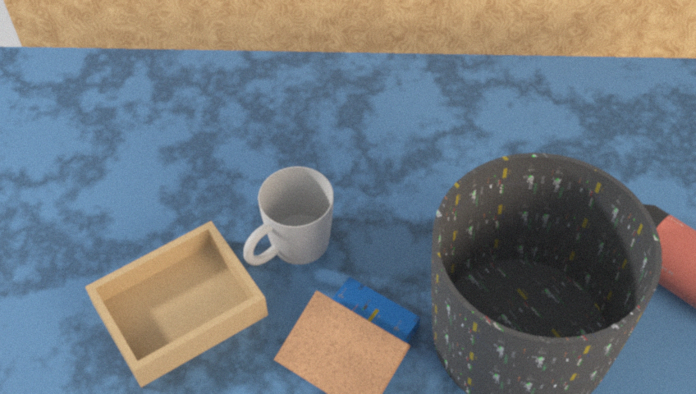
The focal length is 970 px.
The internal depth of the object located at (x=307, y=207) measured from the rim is 0.076 meters.
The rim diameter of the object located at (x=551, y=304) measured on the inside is 0.191 meters.
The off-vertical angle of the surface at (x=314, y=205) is 7°.
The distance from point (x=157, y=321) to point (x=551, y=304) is 0.409 meters.
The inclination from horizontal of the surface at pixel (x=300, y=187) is 85°.
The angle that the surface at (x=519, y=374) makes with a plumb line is 3°.
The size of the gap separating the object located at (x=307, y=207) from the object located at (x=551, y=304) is 0.122 meters.
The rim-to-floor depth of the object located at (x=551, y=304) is 0.166 meters.
